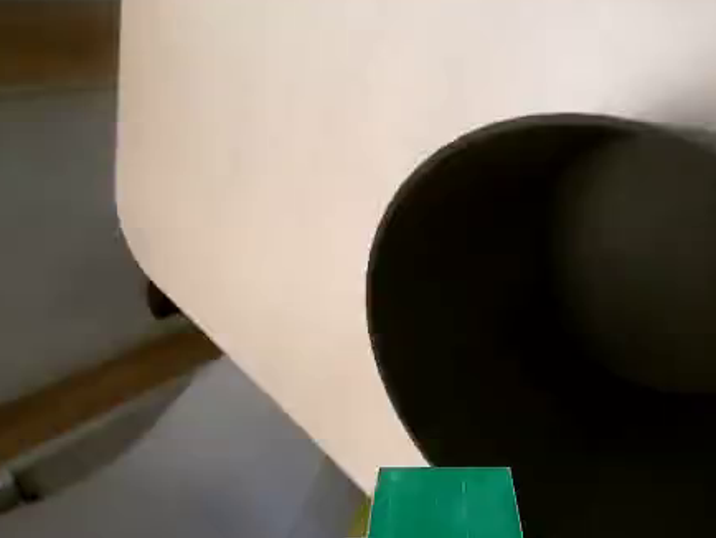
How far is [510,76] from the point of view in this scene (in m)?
0.211

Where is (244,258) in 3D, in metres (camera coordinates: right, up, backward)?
(-0.066, 0.006, -0.335)

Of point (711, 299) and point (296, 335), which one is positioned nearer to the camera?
point (711, 299)

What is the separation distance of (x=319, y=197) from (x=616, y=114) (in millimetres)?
139

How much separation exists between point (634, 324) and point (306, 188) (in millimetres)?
161

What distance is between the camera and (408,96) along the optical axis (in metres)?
0.237

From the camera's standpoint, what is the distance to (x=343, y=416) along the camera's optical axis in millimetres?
335

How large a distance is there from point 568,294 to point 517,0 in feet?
0.354

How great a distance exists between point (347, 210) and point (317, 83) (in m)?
0.057

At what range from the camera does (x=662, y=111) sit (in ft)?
0.612

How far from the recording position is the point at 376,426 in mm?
321

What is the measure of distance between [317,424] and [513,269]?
18.6cm

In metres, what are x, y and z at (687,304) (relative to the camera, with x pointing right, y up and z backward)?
(0.118, -0.013, -0.203)

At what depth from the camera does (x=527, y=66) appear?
0.678 feet

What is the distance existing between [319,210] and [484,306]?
10.8cm

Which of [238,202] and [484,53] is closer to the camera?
[484,53]

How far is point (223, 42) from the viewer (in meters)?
0.287

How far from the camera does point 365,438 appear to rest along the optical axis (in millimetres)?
331

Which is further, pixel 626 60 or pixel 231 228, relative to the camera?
pixel 231 228

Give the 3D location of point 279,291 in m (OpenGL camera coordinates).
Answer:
(-0.045, -0.013, -0.328)

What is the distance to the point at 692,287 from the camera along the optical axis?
0.200 meters
